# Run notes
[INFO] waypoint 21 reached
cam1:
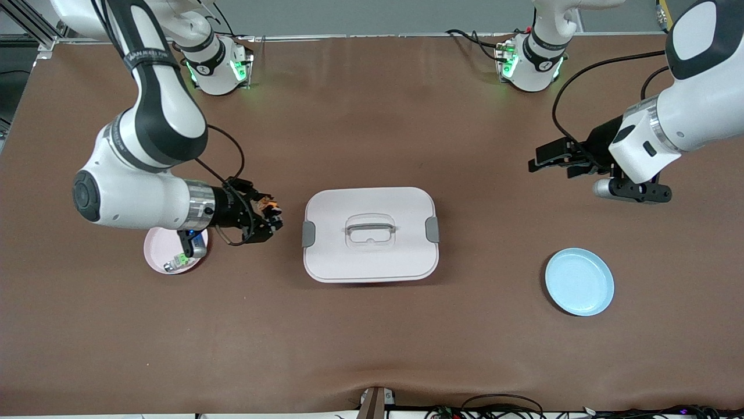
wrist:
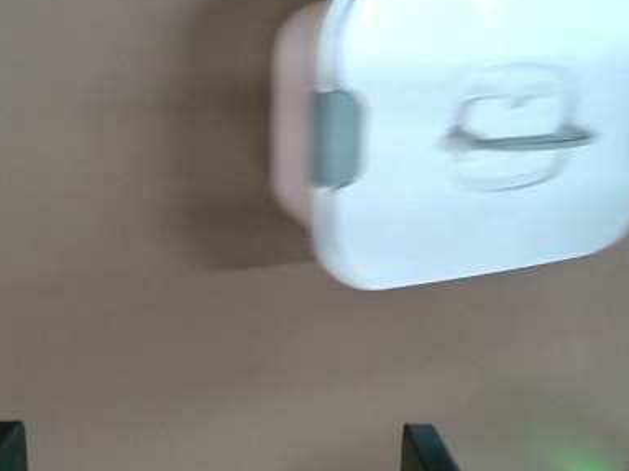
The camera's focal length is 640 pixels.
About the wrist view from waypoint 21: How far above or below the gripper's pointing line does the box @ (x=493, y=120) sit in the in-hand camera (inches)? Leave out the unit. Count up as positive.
+4.3
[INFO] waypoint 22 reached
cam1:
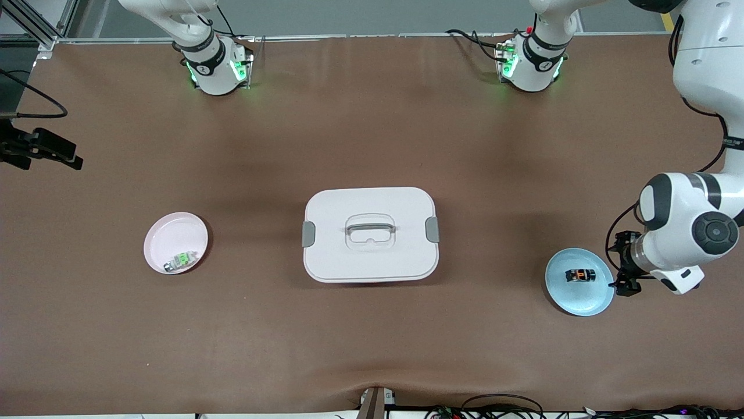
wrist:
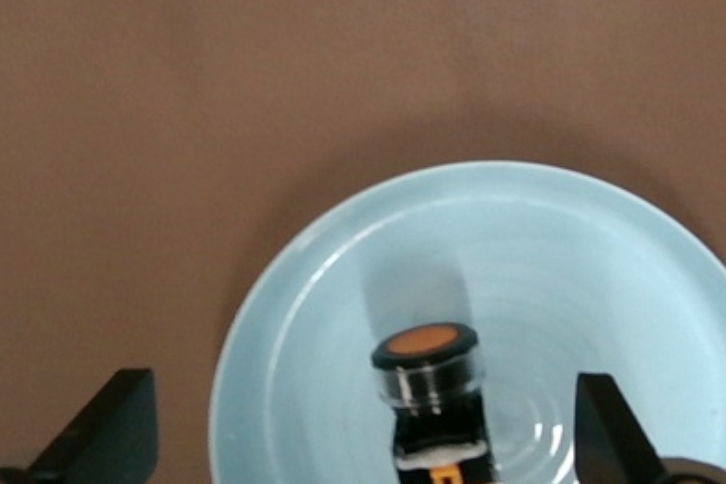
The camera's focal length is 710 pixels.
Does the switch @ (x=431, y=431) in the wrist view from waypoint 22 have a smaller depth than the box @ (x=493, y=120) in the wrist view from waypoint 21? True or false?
true
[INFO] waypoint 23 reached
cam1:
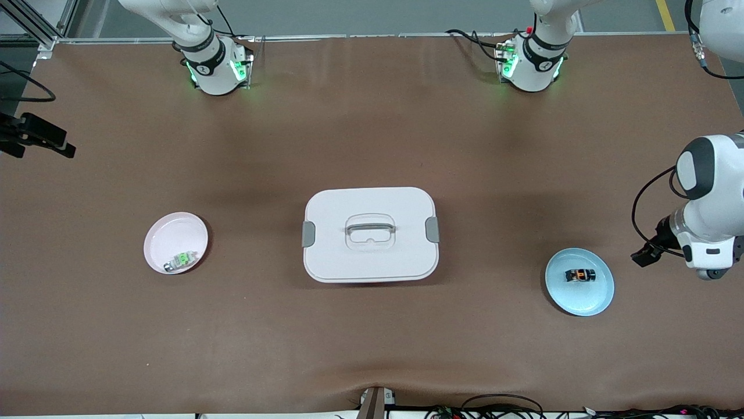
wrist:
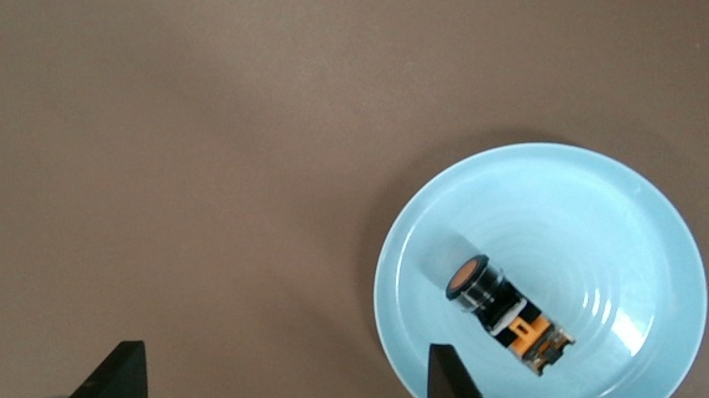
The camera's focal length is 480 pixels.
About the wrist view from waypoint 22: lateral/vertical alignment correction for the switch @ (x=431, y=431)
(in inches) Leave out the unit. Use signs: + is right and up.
[+0.6, -1.1]
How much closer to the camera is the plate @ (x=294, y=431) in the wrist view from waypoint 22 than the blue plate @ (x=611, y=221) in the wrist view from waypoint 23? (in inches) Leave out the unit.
1.5
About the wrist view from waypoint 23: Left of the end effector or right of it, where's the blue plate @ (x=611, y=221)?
right
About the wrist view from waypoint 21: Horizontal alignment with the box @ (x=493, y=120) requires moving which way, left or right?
right
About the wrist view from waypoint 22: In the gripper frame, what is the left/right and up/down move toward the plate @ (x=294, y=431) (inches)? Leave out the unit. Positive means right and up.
[-1.2, -1.8]
